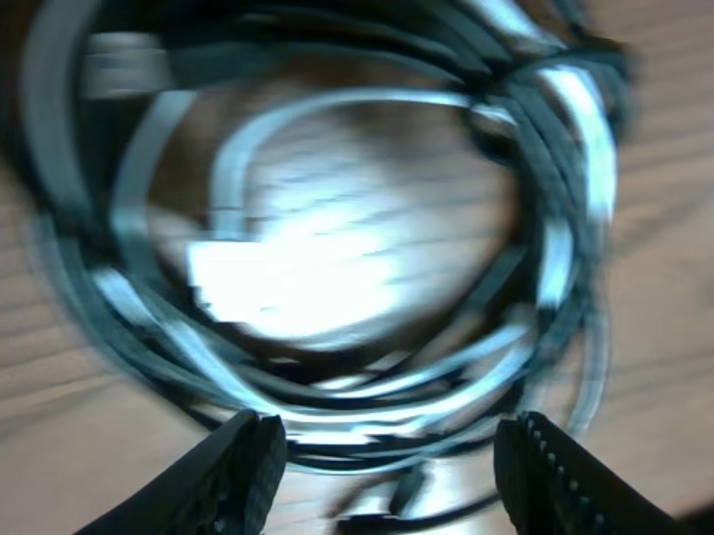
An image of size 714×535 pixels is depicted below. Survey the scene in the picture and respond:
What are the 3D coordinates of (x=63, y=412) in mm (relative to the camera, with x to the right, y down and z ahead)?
(-85, 42, 145)

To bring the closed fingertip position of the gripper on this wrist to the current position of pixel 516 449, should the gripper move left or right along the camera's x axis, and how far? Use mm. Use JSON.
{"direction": "right", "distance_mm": 25}

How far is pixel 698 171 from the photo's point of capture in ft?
0.479

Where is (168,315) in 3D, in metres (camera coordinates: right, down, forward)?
(-0.048, 0.012, 0.128)

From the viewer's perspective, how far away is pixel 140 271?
0.123 meters

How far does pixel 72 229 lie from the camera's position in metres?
0.117

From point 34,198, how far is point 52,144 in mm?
14

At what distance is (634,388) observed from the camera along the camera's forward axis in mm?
192

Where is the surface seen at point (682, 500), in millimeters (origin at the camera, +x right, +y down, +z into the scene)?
(174, 125, 244)

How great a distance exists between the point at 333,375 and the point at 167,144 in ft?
0.276

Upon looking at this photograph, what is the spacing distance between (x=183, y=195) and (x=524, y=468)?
9.7 centimetres

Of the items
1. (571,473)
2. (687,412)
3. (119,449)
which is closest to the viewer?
(571,473)

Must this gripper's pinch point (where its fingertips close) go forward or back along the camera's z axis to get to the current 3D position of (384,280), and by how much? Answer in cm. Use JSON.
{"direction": "forward", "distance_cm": 4.8}

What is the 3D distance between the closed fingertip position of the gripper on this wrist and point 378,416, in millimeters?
66

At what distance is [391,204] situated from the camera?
5.20 inches

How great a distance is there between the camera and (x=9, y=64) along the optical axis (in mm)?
102

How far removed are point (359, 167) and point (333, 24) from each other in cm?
3.4

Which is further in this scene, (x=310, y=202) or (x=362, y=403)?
(x=362, y=403)

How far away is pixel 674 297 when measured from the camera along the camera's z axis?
0.561ft

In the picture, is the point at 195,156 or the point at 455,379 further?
the point at 455,379

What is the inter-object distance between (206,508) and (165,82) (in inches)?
3.35

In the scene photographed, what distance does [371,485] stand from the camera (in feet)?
0.614

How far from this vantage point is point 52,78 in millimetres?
104

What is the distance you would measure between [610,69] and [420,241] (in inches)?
2.69

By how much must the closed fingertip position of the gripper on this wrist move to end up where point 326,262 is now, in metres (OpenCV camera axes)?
(-0.014, -0.035, 0.042)

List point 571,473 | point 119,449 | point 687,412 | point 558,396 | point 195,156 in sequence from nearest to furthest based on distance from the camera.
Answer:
1. point 571,473
2. point 195,156
3. point 119,449
4. point 558,396
5. point 687,412

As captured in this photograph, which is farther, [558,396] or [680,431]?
[680,431]
